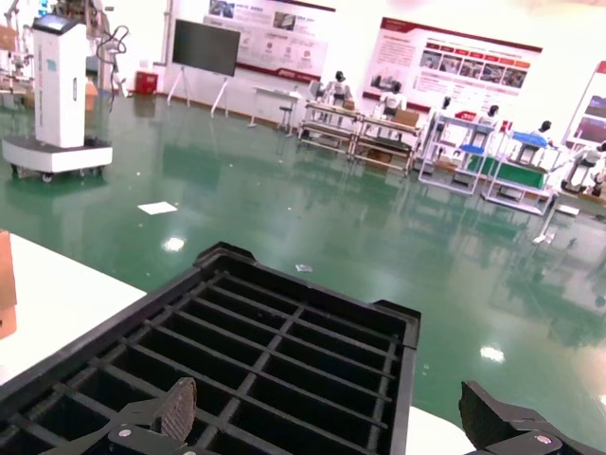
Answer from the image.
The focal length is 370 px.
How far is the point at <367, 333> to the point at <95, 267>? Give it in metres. 1.89 m
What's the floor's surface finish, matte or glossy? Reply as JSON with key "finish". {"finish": "glossy"}
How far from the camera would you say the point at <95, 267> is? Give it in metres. 1.97 m
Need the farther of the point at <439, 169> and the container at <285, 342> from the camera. The point at <439, 169>
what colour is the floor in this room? Glossy green
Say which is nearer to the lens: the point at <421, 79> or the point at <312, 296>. The point at <312, 296>
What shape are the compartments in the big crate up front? The compartments are rectangular.
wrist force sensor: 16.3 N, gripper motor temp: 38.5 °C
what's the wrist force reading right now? The wrist force sensor reads 16.3 N.
